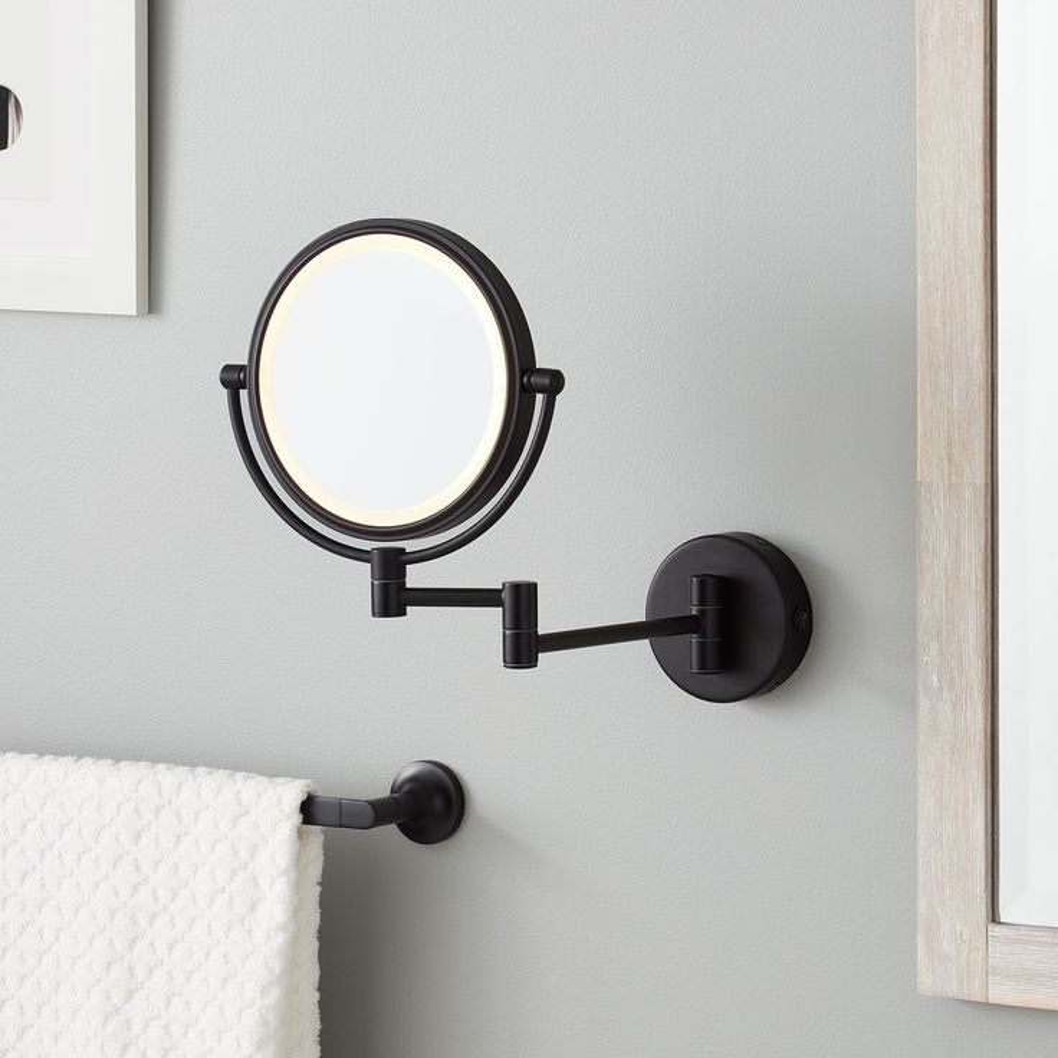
### How long is the wall-mounted makeup mirror at pixel x=459, y=449 at its longest point, in m? Roughly is fine.
About 0.4m

### I'm curious how wide the illuminated ring light at pixel x=495, y=344 is. In m, please. Roughly is fine.
About 0.2m

### Could you tell me the width of the wall-mounted makeup mirror at pixel x=459, y=449, in m? Roughly is fine.
About 0.2m

### How far from the camera would you say the illuminated ring light at pixel x=495, y=344 is, in m? Roughly is fine.
About 1.4m

